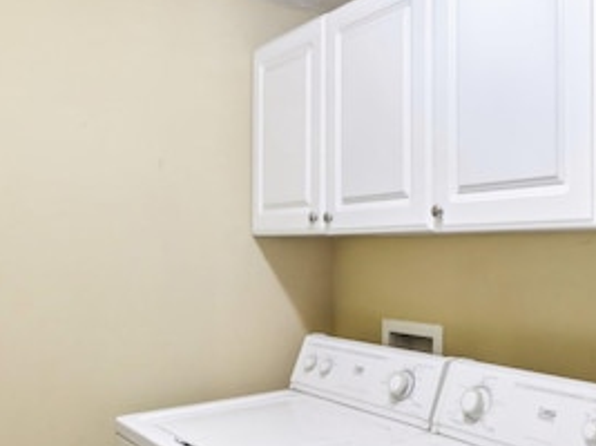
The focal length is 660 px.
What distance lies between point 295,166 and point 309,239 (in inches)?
18.5

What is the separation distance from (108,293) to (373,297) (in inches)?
33.2

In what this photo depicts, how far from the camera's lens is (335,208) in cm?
192

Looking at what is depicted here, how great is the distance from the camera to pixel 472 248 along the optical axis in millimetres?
1912

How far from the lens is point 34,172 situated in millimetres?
2112

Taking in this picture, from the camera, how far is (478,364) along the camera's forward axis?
63.1 inches

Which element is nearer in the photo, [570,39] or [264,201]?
[570,39]

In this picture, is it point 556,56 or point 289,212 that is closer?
point 556,56

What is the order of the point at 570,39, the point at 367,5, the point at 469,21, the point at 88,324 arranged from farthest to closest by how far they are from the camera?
1. the point at 88,324
2. the point at 367,5
3. the point at 469,21
4. the point at 570,39

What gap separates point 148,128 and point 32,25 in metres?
0.40

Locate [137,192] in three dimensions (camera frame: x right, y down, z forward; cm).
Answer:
(-47, -9, 223)

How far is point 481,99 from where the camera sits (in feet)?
4.61

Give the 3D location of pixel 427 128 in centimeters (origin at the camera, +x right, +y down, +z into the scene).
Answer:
(32, -23, 157)

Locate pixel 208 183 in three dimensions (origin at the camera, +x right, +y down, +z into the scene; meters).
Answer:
(-0.27, -0.13, 2.35)

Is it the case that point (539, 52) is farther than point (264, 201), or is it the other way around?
point (264, 201)

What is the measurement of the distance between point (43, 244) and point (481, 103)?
4.42 ft

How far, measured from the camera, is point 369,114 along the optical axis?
1788mm

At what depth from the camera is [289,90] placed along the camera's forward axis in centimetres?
219

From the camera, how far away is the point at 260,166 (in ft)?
7.71

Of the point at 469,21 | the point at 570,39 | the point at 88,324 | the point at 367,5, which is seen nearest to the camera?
the point at 570,39

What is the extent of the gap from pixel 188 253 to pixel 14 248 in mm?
476

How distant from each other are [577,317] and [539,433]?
359 mm

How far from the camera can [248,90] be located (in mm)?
2428
